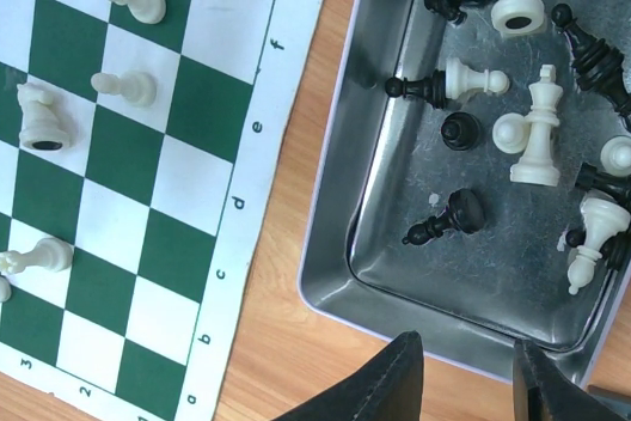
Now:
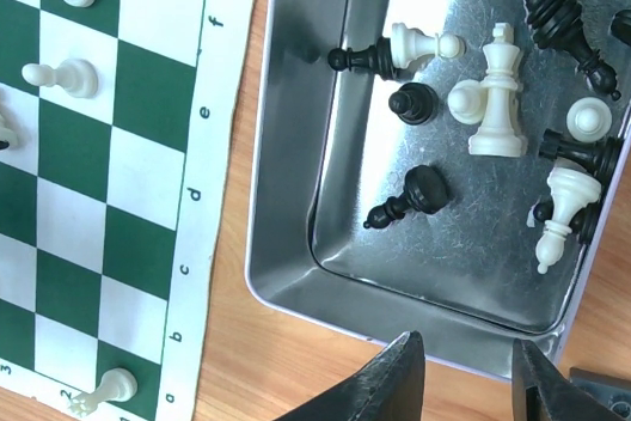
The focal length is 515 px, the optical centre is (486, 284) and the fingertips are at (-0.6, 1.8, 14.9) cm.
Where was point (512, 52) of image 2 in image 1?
[556, 91]
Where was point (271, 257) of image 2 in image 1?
[318, 266]
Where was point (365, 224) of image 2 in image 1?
[403, 240]
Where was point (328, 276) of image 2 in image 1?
[363, 288]
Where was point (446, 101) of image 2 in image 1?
[491, 131]
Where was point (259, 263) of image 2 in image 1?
[310, 271]
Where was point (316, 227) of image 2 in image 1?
[355, 241]
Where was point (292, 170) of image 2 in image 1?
[341, 187]
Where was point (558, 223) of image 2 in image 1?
[590, 248]
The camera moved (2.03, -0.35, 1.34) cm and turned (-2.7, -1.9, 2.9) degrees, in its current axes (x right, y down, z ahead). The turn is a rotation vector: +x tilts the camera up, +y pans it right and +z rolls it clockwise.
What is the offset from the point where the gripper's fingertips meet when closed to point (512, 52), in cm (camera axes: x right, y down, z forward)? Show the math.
Match in image 1: (556, 91)
Lens distortion: small
Corrected for the turn = (556, 91) rotated by (2.7, 1.9, -2.9) degrees = (564, 58)
Shift in x = 564 − 512 = 52 px
Pixels from centre = 564 − 486 = 78 px
Depth = (focal length × move right − pixels from centre × move ahead) / shift = (515 × 2.03 − 78 × 1.34) / 52 = (1045.45 − 104.52) / 52 = 940.93 / 52 = 18.1 cm
Right of the camera = (x − centre x) × depth / focal length = (512 − 486) × 18.1 / 515 = 0.9 cm
Down from the camera = (y − centre y) × depth / focal length = (52 − 284) × 18.1 / 515 = -8.2 cm
Offset = (right, down, depth) − fingertips = (0.9, -8.2, 18.1) − (-0.6, 1.8, 14.9) = (1.5, -10.0, 3.2) cm
Between the fingers? no
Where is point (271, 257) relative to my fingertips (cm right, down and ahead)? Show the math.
Match in image 1: (318, 266)
Lens distortion: small
Corrected for the turn = (318, 266) rotated by (2.7, 1.9, -2.9) degrees = (335, 250)
Shift in x = 335 − 271 = 64 px
Pixels from centre = 335 − 486 = -151 px
Depth = (focal length × move right − pixels from centre × move ahead) / shift = (515 × 2.03 − (-151) × 1.34) / 64 = (1045.45 − (-202.34)) / 64 = 1247.79 / 64 = 19.5 cm
Right of the camera = (x − centre x) × depth / focal length = (271 − 486) × 19.5 / 515 = -8.1 cm
Down from the camera = (y − centre y) × depth / focal length = (257 − 284) × 19.5 / 515 = -1.0 cm
Offset = (right, down, depth) − fingertips = (-8.1, -1.0, 19.5) − (-0.6, 1.8, 14.9) = (-7.5, -2.8, 4.6) cm
Between the fingers? no
